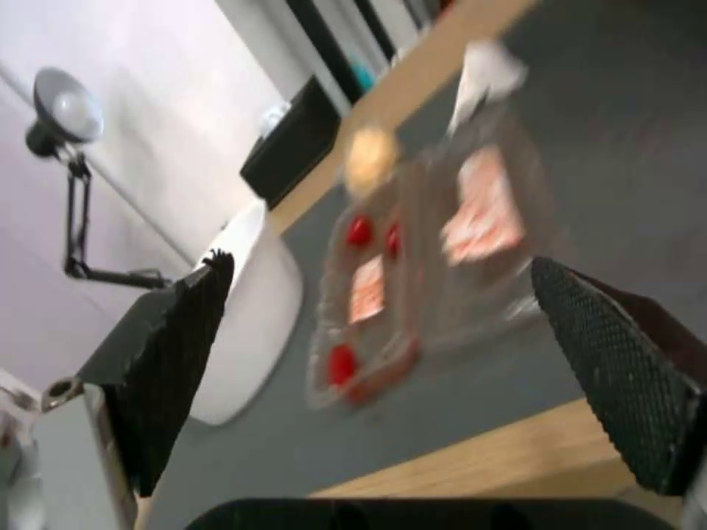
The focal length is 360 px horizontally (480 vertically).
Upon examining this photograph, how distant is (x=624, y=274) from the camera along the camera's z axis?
0.20 metres

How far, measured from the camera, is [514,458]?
18.8cm

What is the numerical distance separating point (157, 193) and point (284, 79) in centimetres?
43.3

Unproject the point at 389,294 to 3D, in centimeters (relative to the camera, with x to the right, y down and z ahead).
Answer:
(3.1, 2.2, 33.0)

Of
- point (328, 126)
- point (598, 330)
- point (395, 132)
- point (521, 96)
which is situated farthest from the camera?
point (328, 126)

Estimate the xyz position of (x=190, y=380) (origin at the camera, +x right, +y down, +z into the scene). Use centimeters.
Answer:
(-4.5, 2.4, 9.7)

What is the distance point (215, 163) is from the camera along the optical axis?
0.91m

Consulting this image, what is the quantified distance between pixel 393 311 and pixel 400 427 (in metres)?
0.09

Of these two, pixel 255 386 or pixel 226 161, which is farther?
pixel 226 161

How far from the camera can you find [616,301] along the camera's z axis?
0.284 ft

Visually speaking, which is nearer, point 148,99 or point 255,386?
point 255,386

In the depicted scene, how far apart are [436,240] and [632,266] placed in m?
0.15

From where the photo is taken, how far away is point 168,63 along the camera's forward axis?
80.1 cm

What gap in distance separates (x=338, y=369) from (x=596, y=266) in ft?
0.63

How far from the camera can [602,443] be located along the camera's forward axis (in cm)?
16.7

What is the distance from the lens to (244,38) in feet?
2.57

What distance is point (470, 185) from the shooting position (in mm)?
328

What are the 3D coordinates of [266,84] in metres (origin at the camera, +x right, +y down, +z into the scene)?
(-0.203, -0.306, 0.814)

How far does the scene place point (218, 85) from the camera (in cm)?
81.1

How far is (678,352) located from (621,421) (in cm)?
1.7

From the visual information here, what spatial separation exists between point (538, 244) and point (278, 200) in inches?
24.83

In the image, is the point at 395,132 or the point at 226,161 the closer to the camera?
the point at 395,132

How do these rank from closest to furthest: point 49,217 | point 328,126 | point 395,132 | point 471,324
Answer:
point 471,324
point 395,132
point 328,126
point 49,217
